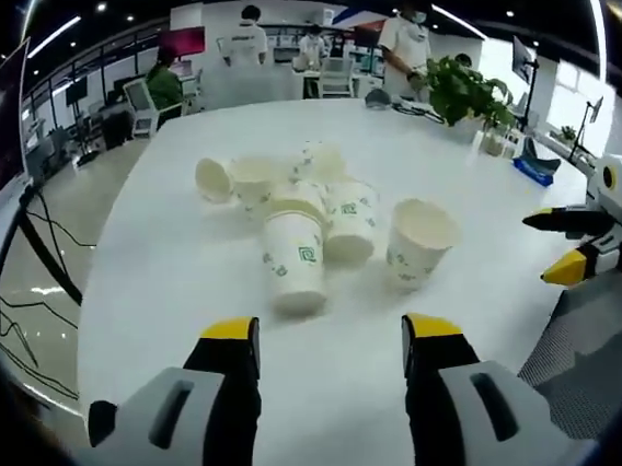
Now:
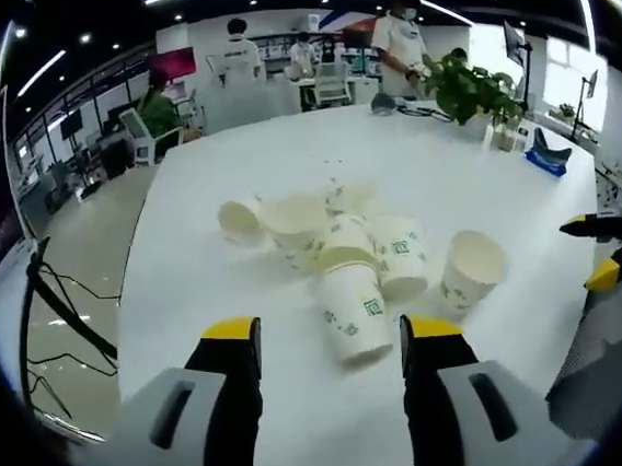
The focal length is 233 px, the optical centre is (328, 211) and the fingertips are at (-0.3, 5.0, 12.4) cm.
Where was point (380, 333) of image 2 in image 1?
[310, 279]
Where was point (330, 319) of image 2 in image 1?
[266, 261]
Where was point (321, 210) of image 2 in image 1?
[283, 171]
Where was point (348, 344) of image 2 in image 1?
[277, 284]
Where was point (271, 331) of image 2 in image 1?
[220, 277]
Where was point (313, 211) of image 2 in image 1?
[274, 170]
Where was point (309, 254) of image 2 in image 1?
[265, 206]
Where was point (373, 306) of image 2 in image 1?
[307, 253]
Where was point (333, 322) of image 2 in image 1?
[269, 263]
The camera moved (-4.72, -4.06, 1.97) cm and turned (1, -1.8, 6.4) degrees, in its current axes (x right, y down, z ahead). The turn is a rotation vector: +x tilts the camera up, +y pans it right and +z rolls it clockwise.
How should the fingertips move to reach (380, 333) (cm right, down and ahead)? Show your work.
Match in image 1: (310, 279)
Lens distortion: too large to triangulate
Estimated depth ≈ 17.7 cm
Right of the camera ≈ 4.5 cm
Down from the camera ≈ 10.4 cm
Offset = (right, down, depth) - fingertips = (4.5, 10.4, 17.7) - (-0.3, 5.0, 12.4) = (4.8, 5.4, 5.3) cm
Between the fingers? no
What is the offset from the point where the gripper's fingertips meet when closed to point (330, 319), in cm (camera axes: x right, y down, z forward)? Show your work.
Match in image 1: (266, 261)
Lens distortion: small
Corrected for the turn = (266, 261) rotated by (-1, 1.8, -6.4) degrees = (280, 271)
Parallax in x = 280 - 330 = -50 px
Pixels from centre = 280 - 328 = -48 px
Depth = (focal length · move right - pixels from centre · move ahead) / parallax = (233 · (-4.72) - (-48) · 1.97) / (-50) = (-1099.76 - (-94.56)) / (-50) = -1005.2 / (-50) = 20.1 cm
Right of the camera ≈ 0.2 cm
Down from the camera ≈ 10.1 cm
Offset = (right, down, depth) - fingertips = (0.2, 10.1, 20.1) - (-0.3, 5.0, 12.4) = (0.5, 5.1, 7.7) cm
Between the fingers? no
